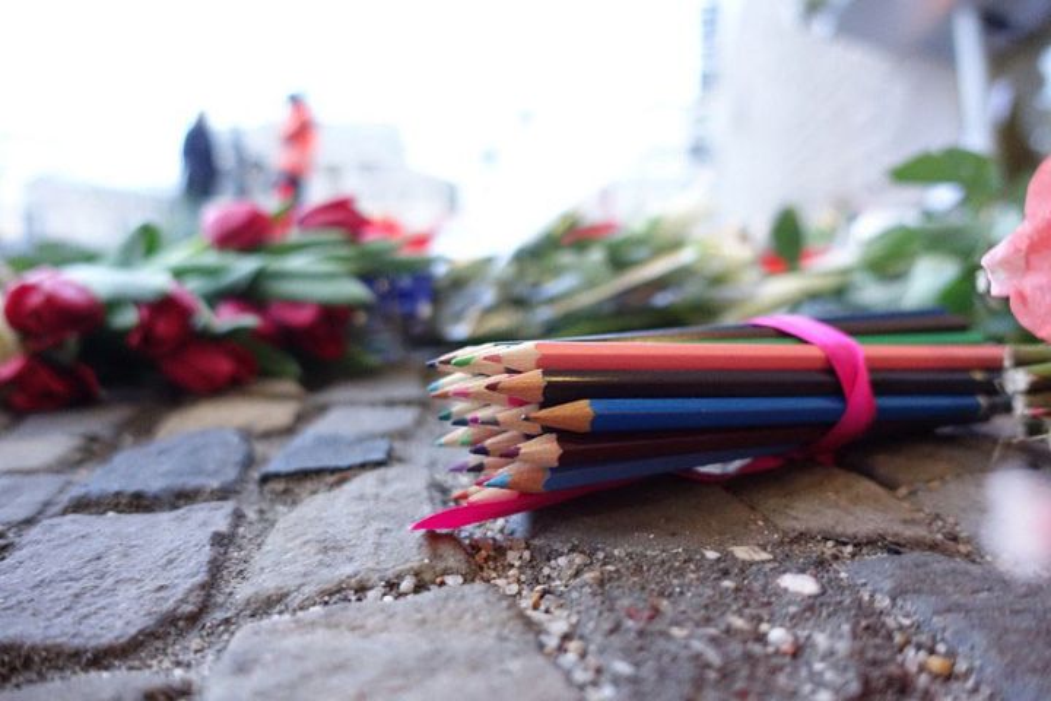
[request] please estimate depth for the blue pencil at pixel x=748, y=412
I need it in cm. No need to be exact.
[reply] It's about 25 cm away.
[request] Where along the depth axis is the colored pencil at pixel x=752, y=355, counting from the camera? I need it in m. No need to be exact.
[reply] The colored pencil at pixel x=752, y=355 sits about 0.26 m away.
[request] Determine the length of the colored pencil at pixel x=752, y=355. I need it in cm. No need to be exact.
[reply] It's 17 cm long.
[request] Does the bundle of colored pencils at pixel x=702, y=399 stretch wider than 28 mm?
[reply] yes
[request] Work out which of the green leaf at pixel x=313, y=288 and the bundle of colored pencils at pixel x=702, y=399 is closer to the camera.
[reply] The closer one is the bundle of colored pencils.
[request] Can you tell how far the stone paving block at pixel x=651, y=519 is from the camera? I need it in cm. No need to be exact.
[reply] 24 cm or so.
